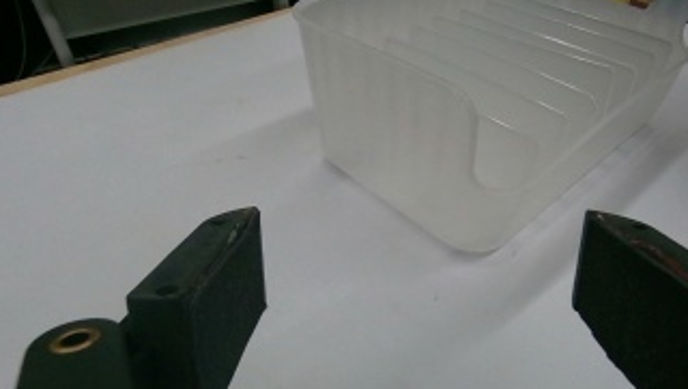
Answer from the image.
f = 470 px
the tray at [403, 93] z-depth (millimetres) = 200
the spot at [508, 140] z-depth (millimetres) = 218
the spot at [684, 299] z-depth (millimetres) = 67
the spot at [514, 364] z-depth (millimetres) = 188
the spot at [504, 33] z-depth (millimetres) = 333
